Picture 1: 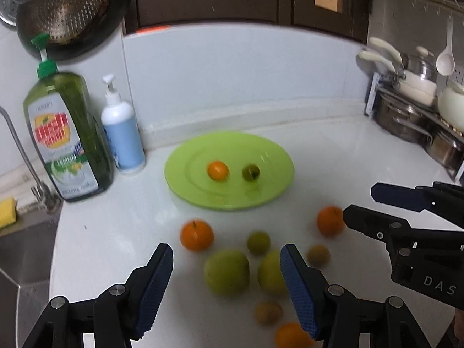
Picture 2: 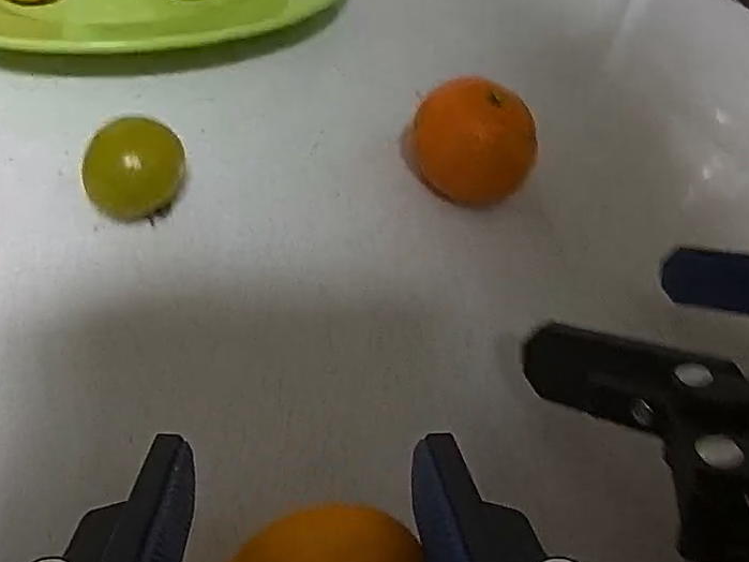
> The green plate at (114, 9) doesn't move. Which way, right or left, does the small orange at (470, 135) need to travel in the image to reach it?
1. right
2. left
2. left
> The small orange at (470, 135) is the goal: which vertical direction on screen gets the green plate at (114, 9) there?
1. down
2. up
1. down
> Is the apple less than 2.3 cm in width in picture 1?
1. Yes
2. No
2. No
